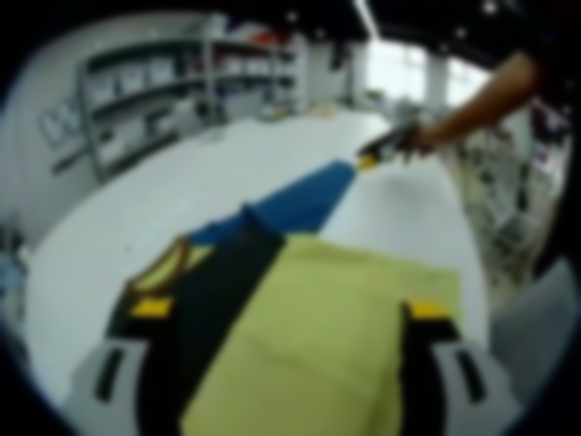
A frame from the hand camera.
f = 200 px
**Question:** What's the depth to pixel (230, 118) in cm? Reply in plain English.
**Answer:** Maybe 121 cm.

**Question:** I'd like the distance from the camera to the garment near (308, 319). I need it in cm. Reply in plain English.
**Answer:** 19 cm from the camera.

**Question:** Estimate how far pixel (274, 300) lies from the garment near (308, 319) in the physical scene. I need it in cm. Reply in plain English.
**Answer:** Close to 4 cm.

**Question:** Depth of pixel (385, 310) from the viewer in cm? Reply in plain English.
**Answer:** It's about 19 cm away.

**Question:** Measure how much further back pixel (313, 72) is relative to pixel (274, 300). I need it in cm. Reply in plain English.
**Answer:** 396 cm farther.

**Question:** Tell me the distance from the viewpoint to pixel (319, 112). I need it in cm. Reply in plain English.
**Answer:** 122 cm from the camera.

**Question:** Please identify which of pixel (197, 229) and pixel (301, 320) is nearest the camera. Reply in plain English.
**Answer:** Pixel (301, 320) is the nearer one.

